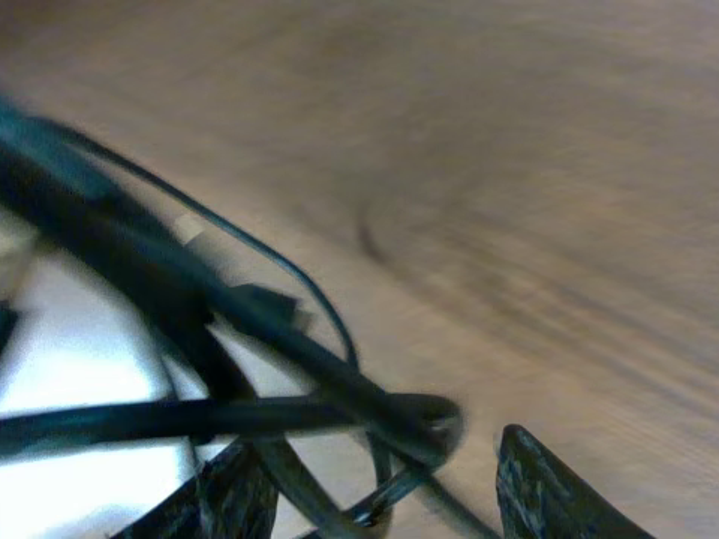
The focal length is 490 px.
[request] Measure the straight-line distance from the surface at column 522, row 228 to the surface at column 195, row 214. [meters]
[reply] 0.226
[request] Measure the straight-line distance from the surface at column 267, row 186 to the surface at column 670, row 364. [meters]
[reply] 0.260
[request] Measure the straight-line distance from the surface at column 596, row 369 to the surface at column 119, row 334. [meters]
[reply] 0.311
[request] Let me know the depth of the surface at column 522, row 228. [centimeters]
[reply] 26.1
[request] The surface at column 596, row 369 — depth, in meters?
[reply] 0.229
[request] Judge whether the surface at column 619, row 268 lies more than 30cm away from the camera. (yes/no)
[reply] no
